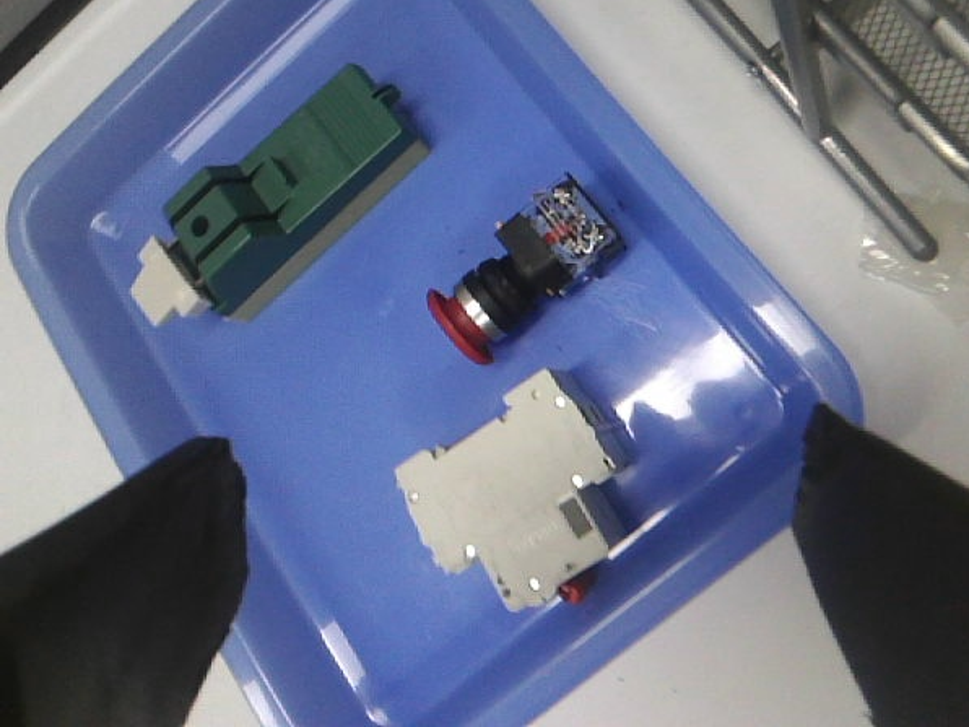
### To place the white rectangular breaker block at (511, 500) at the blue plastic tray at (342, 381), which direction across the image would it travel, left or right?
left

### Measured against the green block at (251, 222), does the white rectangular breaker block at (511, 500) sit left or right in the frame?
right

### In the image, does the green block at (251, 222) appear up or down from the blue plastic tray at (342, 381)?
up

